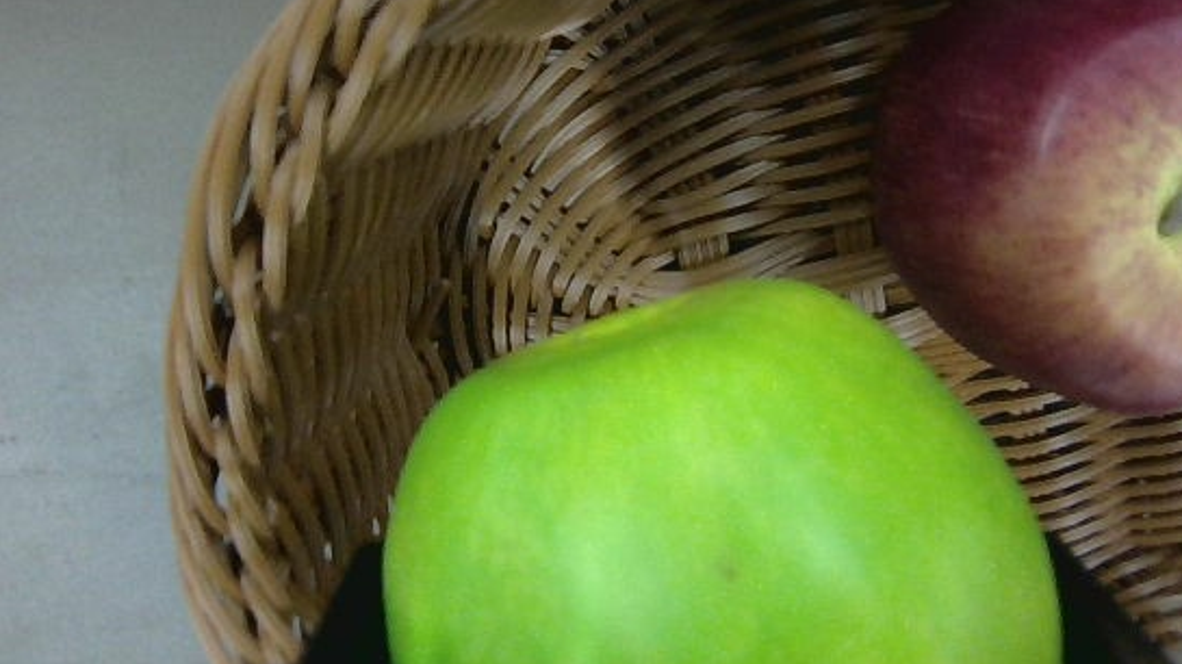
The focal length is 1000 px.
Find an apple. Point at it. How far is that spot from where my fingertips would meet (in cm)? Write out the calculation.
Where the fingertips would meet: pixel (703, 570), depth ≈ 16.0 cm
Apple: pixel (712, 504), depth ≈ 12.5 cm
Forward = object depth - fingertip depth = 12.5 - 16.0 = -3.5 cm
Right of the fingertips ≈ -0.1 cm
Down from the fingertips ≈ -2.1 cm
Distance = sqrt(forward^2 + right^2 + down^2) = sqrt((-3.5)^2 + (-0.1)^2 + (-2.1)^2) = 4.1 cm
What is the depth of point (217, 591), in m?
0.157
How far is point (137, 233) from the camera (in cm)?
20.8
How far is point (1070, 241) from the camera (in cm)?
15.0
